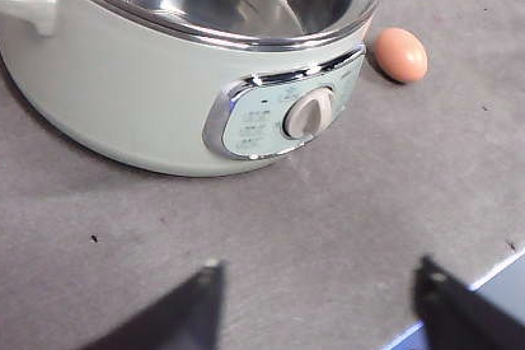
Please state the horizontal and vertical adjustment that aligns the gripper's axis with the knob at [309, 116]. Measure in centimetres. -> 0.7 to the left; 2.6 down
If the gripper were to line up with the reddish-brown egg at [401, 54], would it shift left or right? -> right
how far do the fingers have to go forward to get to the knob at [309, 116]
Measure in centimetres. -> 22.8
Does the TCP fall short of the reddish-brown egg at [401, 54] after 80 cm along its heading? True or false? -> false
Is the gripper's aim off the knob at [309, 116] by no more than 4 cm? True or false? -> true
